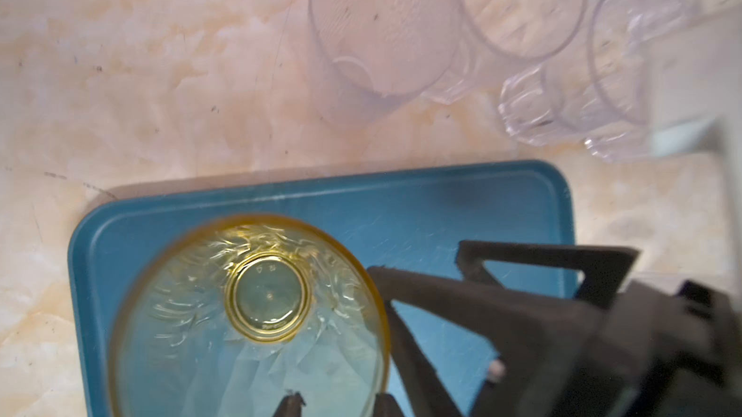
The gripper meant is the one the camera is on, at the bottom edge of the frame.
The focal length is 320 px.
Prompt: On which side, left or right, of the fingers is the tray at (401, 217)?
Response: right

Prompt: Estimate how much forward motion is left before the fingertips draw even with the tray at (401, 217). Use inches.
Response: 6.7

